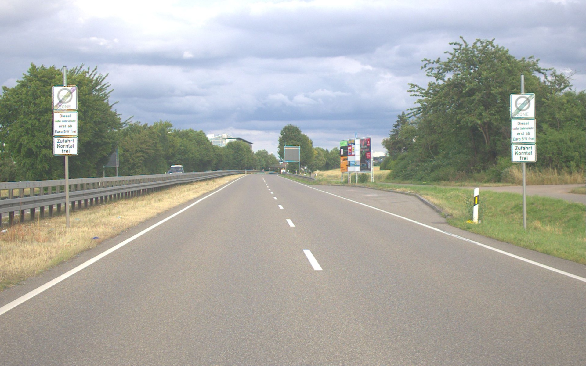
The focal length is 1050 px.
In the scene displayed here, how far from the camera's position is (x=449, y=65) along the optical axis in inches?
2810

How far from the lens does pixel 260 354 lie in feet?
28.2

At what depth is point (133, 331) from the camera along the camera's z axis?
32.0 feet

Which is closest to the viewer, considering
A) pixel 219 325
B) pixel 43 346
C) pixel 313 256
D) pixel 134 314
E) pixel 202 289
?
pixel 43 346

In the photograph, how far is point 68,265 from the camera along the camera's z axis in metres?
16.2

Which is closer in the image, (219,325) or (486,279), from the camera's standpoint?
(219,325)

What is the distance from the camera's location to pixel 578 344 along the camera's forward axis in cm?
922

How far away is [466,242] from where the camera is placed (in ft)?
70.2

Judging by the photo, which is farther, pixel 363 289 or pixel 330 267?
pixel 330 267

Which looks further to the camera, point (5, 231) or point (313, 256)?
point (5, 231)

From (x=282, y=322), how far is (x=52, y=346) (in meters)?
2.50

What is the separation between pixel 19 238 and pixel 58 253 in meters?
4.63

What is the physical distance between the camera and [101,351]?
343 inches

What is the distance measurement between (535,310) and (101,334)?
469 centimetres

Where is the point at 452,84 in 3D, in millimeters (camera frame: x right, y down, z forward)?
(10621, -6197, 68789)

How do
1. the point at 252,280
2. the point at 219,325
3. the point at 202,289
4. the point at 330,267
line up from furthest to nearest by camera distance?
the point at 330,267
the point at 252,280
the point at 202,289
the point at 219,325

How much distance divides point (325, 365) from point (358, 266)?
8.51 meters

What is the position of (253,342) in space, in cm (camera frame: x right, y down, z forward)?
(-33, 144, 925)

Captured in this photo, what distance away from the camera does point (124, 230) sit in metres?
24.8

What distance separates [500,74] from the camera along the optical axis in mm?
67890

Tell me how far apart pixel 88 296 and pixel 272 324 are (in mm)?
3192

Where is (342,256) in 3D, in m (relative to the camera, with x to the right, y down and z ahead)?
(0.90, 1.35, 18.34)

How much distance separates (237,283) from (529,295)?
382 cm
